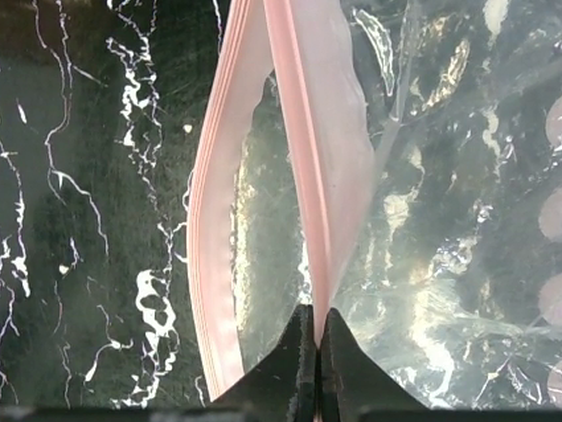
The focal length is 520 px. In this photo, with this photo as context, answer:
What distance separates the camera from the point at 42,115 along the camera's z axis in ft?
1.03

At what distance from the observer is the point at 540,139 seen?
0.827 ft

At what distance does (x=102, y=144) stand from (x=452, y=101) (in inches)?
7.69

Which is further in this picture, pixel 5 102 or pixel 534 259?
pixel 5 102

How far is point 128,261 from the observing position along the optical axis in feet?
1.05

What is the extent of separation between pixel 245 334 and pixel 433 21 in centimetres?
20.1

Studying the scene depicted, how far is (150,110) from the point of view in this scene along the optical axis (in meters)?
0.30

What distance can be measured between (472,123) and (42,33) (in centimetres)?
23.7

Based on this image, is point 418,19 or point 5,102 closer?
point 418,19

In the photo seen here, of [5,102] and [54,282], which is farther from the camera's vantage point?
[54,282]

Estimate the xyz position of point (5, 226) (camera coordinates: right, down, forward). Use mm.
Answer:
(-172, 11, 338)

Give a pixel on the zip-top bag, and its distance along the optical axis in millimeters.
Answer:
(491, 257), 271 millimeters

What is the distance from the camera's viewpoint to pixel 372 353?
29.8 centimetres

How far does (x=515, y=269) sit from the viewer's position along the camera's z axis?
0.881 feet

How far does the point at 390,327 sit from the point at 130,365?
172 millimetres

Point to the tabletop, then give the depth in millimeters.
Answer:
(28, 191), 328 millimeters

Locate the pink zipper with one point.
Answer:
[292, 125]

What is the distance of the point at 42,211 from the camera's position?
32.9 cm

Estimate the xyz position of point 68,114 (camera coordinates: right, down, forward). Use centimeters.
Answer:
(-12.1, -5.4, 30.9)

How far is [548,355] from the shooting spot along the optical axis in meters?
0.27
